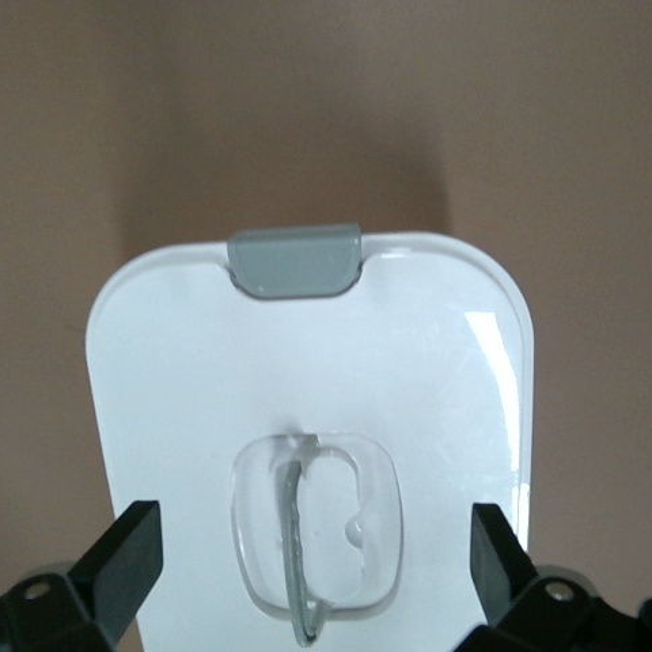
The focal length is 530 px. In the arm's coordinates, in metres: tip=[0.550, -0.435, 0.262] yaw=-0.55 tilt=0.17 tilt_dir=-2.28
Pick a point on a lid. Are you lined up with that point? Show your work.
Lid: pixel (313, 390)
Going straight down, the gripper lands at: (335, 396)
Gap right in the image ≈ -0.012 m
Gap up in the image ≈ 0.003 m
Image right, in the arm's axes = (cos(yaw), sin(yaw)) = (cos(-0.55), sin(-0.55)) = (0.853, -0.523)
Image up, in the arm's axes = (-sin(yaw), cos(yaw)) = (0.523, 0.853)
Move = gap right × image right + gap up × image up = -0.012 × (0.853, -0.523) + 0.003 × (0.523, 0.853) = (-0.009, 0.009) m
Target = tip + move = (0.550, -0.435) + (-0.009, 0.009) = (0.541, -0.426) m
Distance to move = √((-0.009)² + 0.009²) = 0.013 m
Lined up (within 0.02 m)? 0.013 < 0.02, so yes
